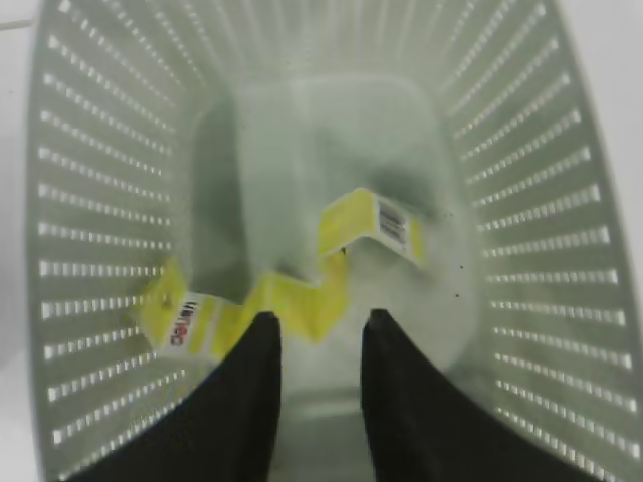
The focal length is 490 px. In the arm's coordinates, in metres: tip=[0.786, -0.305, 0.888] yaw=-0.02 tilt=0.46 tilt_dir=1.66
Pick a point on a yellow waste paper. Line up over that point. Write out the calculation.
Yellow waste paper: pixel (292, 300)
Going straight down, the gripper lands at: (325, 289)
Error right in the image ≈ -0.013 m
Error up in the image ≈ -0.003 m
Image right, in the arm's axes = (cos(yaw), sin(yaw)) = (cos(-0.02), sin(-0.02)) = (1.000, -0.020)
Image up, in the arm's axes = (-sin(yaw), cos(yaw)) = (0.020, 1.000)
Move = error right * image right + error up * image up = -0.013 * (1.000, -0.020) + (-0.003) * (0.020, 1.000) = (-0.013, -0.003) m
Goal = tip + move = (0.786, -0.305) + (-0.013, -0.003) = (0.773, -0.308) m
Distance to move = sqrt((-0.013)^2 + (-0.003)^2) = 0.013 m
Lined up before the move (within 0.02 m)? 0.013 < 0.02, so yes
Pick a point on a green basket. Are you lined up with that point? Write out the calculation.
Green basket: pixel (100, 202)
Going straight down, the gripper lands at: (325, 289)
Error right in the image ≈ -0.080 m
Error up in the image ≈ 0.035 m
Image right, in the arm's axes = (cos(yaw), sin(yaw)) = (cos(-0.02), sin(-0.02)) = (1.000, -0.020)
Image up, in the arm's axes = (-sin(yaw), cos(yaw)) = (0.020, 1.000)
Move = error right * image right + error up * image up = -0.080 * (1.000, -0.020) + 0.035 * (0.020, 1.000) = (-0.079, 0.037) m
Goal = tip + move = (0.786, -0.305) + (-0.079, 0.037) = (0.707, -0.268) m
Distance to move = sqrt((-0.079)^2 + 0.037^2) = 0.087 m
Lined up (within 0.02 m)? 0.087 >= 0.02, so no
